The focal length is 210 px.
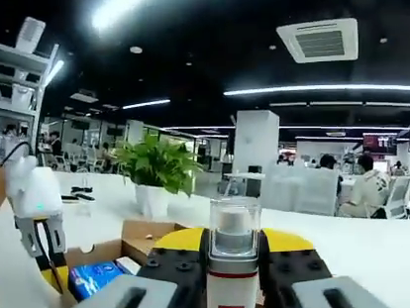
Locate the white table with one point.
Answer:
[408, 262]

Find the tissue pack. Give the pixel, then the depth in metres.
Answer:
(92, 276), 0.248 metres

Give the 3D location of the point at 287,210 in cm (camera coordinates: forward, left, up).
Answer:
(110.8, -46.8, -33.4)

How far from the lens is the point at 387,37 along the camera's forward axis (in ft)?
5.014

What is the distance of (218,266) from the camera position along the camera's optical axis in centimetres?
9.5

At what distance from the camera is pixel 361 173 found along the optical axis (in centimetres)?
205.5

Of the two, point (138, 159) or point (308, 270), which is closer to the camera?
point (308, 270)

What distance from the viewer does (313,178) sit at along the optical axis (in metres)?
1.071

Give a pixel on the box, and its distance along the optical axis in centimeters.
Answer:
(141,237), 39.6 centimeters

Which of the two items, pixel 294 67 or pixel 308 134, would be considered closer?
pixel 294 67

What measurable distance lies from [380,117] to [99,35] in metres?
6.213

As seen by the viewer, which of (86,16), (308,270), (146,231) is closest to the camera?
(308,270)

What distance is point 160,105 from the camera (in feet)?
16.989

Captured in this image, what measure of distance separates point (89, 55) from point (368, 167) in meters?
4.879

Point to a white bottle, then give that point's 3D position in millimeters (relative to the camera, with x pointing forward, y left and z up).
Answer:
[232, 297], at (93, -12, -79)

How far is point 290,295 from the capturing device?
0.172 feet

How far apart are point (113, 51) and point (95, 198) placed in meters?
3.145

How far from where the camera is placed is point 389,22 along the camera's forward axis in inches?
51.09

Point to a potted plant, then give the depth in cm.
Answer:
[153, 167], 78.9 cm

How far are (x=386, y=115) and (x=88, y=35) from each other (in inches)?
254.56

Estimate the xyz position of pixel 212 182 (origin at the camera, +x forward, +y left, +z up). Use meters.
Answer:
(5.165, -0.181, -0.690)

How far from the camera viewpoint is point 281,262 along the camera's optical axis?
0.235 feet
